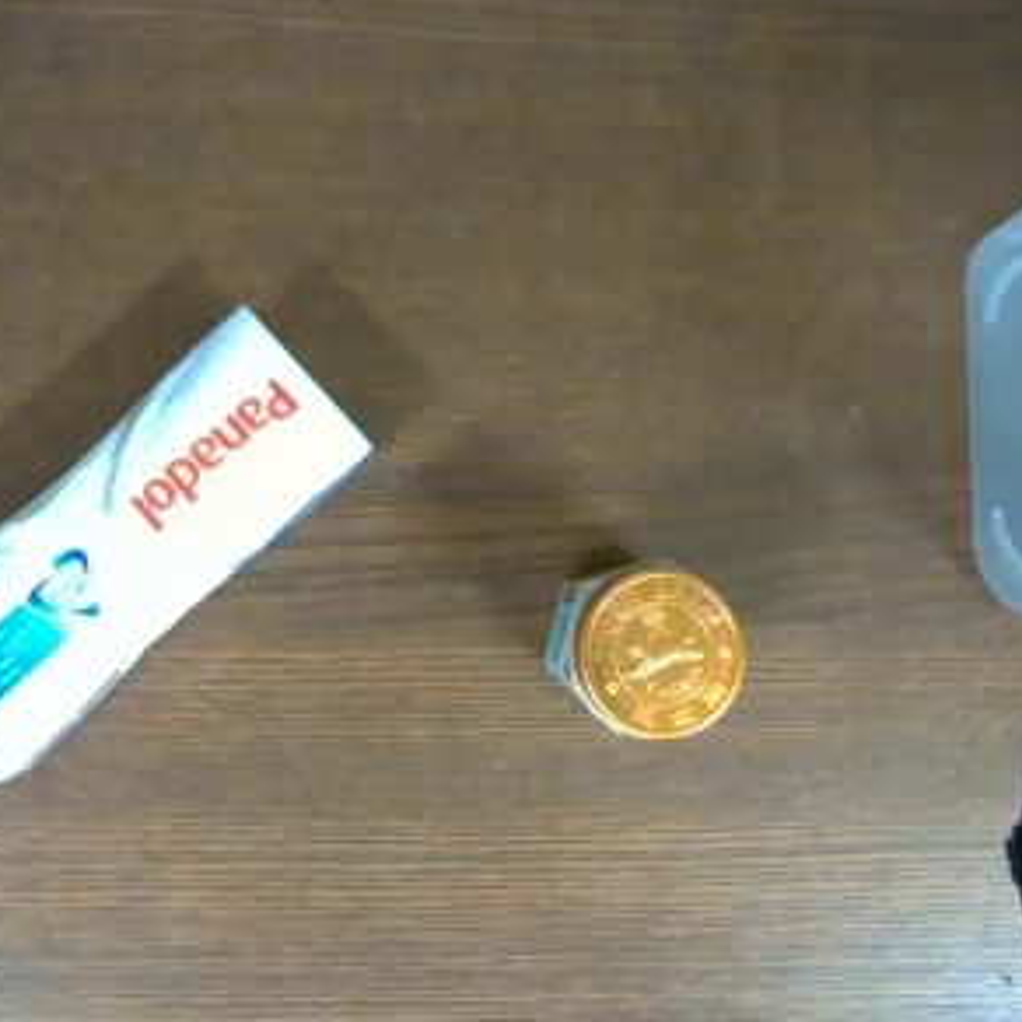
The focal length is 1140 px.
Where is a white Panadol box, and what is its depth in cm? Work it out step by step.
Position in the image: (33, 621)
Edges: (64, 479), (181, 614)
Apparent span = √((181 - 64)² + (614 - 479)²) = 179 px
True span ≈ 4.4 cm
Distance = focal length · true span / apparent span = 1140 · 4.4 / 179 = 28.0 cm
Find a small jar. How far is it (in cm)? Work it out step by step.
Position in the image: (645, 638)
Edges: (645, 565), (645, 736)
Apparent span = 736 - 565 = 171 px
True span ≈ 3.9 cm
Distance = focal length · true span / apparent span = 1140 · 3.9 / 171 = 26.0 cm
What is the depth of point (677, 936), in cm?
30.1
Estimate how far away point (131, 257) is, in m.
0.32
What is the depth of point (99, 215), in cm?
32.4
